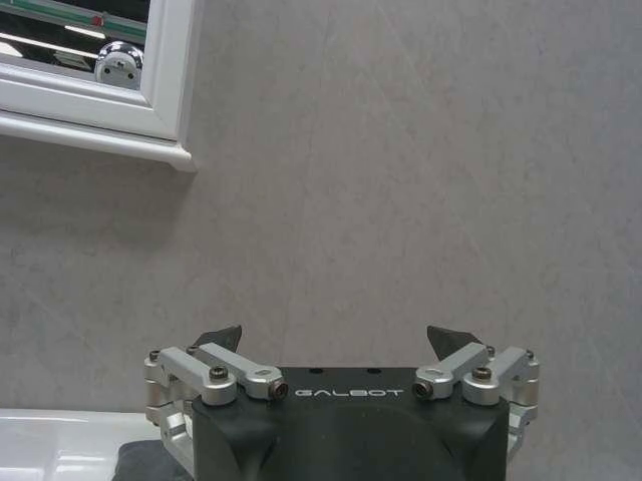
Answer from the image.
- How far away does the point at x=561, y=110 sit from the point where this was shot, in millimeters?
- About 682 millimeters from the camera.
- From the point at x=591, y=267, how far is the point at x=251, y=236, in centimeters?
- About 63.0 centimeters, straight-line.
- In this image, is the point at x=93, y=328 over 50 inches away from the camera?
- nope
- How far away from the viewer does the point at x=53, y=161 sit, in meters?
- That's 0.518 meters.
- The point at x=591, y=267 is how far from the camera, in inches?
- The point at x=591, y=267 sits about 28.4 inches away.
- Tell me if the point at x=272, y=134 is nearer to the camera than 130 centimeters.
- yep
